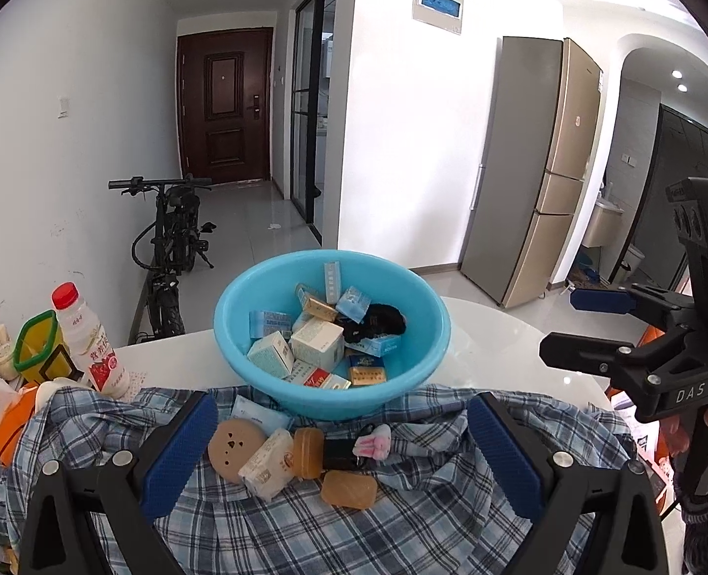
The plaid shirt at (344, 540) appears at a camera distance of 0.24 metres.
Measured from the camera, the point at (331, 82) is 1.37 metres away.
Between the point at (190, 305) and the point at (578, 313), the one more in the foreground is the point at (190, 305).
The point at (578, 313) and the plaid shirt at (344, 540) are 2.47 metres apart.
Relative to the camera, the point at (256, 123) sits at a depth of 3.38 metres.
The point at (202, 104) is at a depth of 2.95 metres.
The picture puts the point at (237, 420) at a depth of 0.31 metres.
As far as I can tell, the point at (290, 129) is 2.82 metres from the camera.
